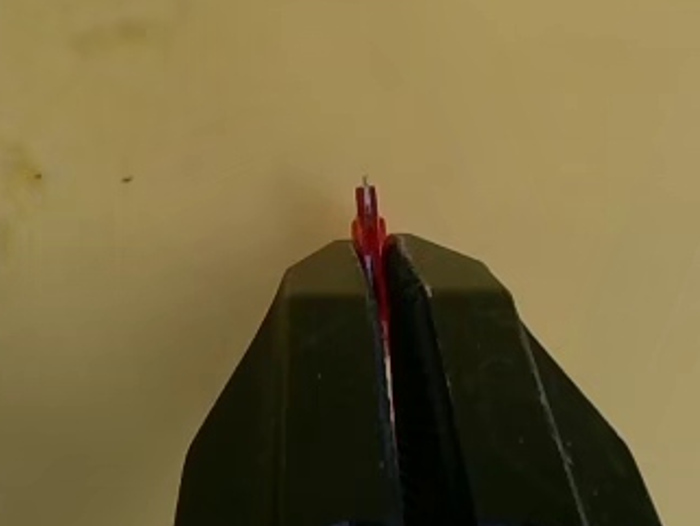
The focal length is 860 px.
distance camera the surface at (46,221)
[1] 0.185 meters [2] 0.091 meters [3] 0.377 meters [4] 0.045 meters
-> [2] 0.091 meters
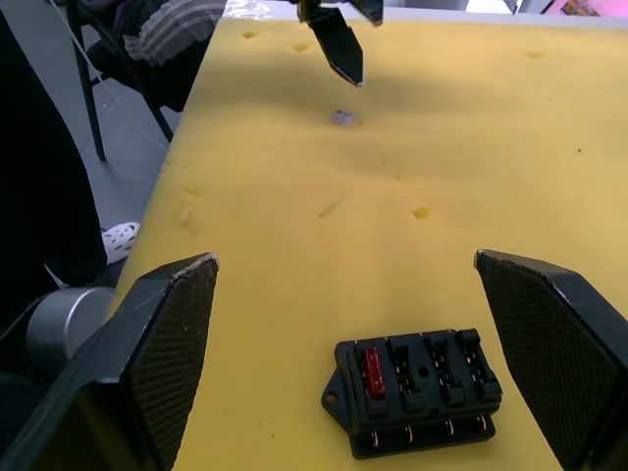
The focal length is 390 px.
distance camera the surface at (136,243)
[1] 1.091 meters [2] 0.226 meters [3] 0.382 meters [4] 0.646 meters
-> [2] 0.226 meters
